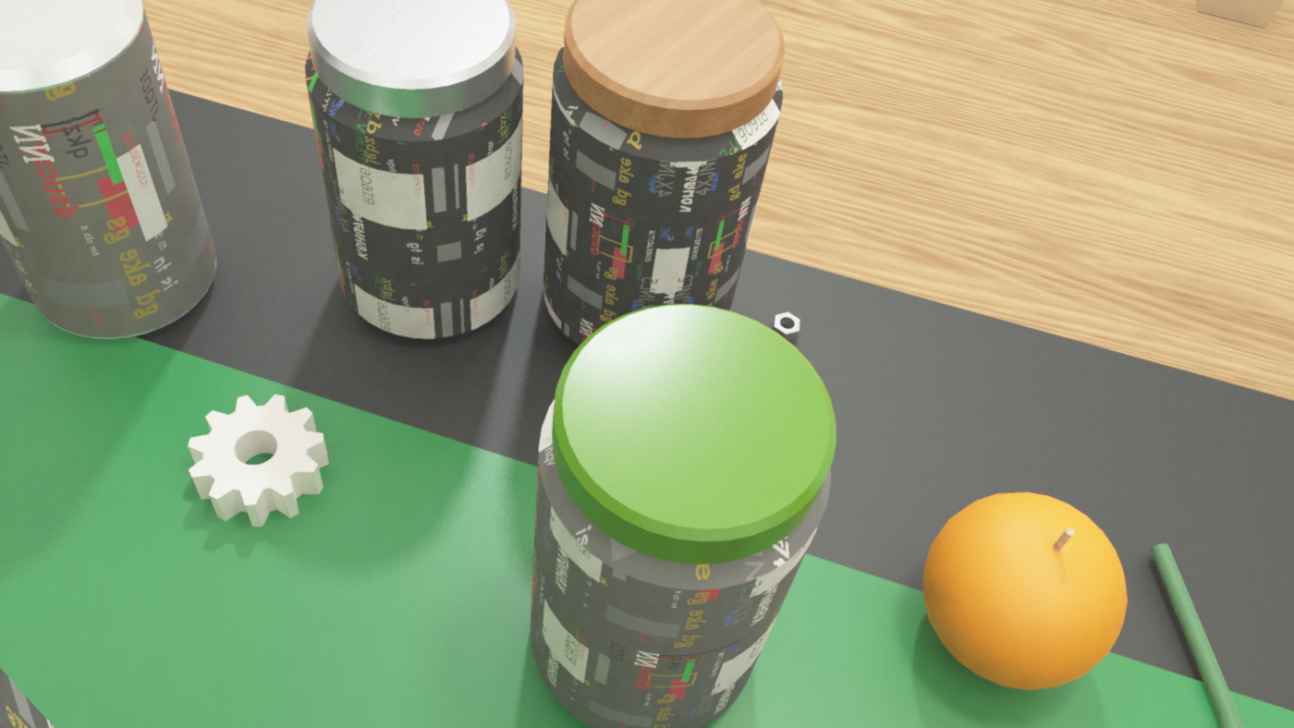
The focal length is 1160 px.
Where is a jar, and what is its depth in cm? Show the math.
Position in the image: (420, 157)
Edge pixels: (321, 169), (521, 169)
Size in the image = 521 - 321 = 200 px
Physical size ≈ 6.6 cm
Depth = focal length * physical size / size in the image = 1160 * 6.6 / 200 = 38.3 cm
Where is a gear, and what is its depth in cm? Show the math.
Position in the image: (267, 479)
Edge pixels: (196, 485), (322, 434)
Size in the image = sqrt((322 - 196)^2 + (485 - 434)^2) = 136 px
Physical size ≈ 4.3 cm
Depth = focal length * physical size / size in the image = 1160 * 4.3 / 136 = 36.7 cm
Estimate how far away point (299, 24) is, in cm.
178.7
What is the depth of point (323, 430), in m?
0.407
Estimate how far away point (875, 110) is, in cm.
180.4
